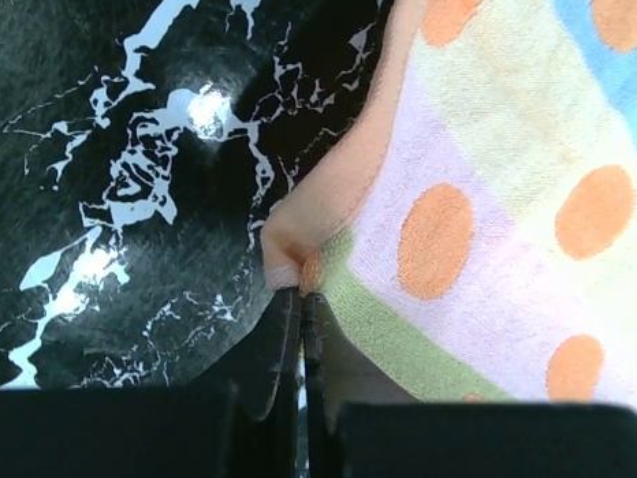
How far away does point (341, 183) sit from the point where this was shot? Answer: Maybe 0.180 metres.
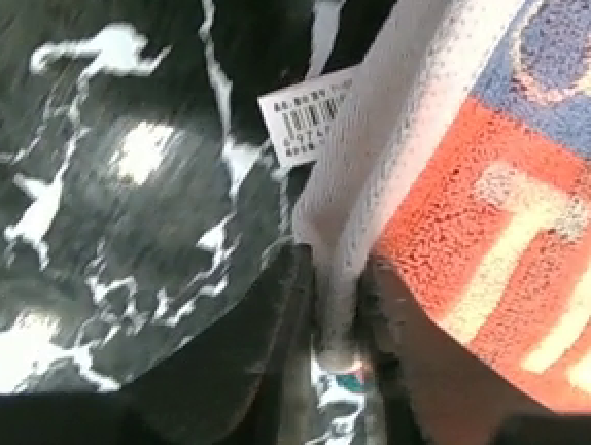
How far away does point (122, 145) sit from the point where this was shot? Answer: Maybe 0.161 metres.
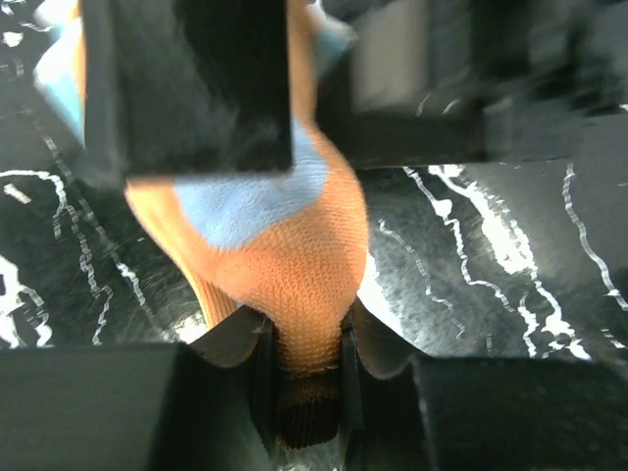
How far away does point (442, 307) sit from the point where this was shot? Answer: Maybe 0.160 metres.
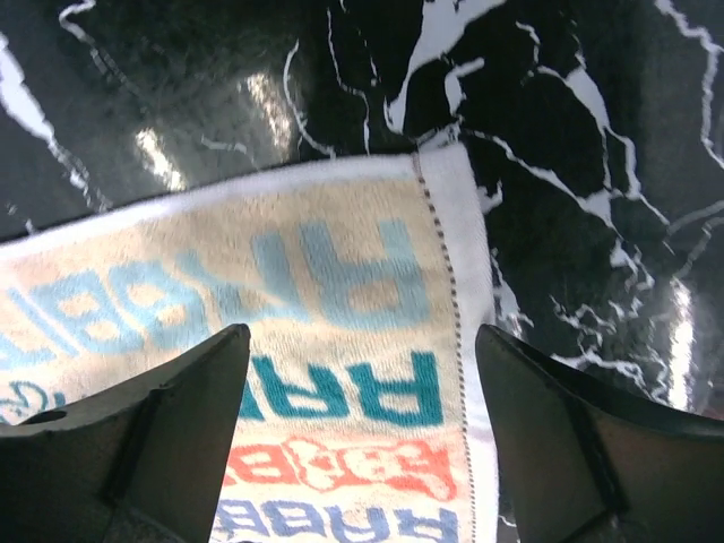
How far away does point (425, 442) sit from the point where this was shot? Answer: Maybe 0.202 metres.
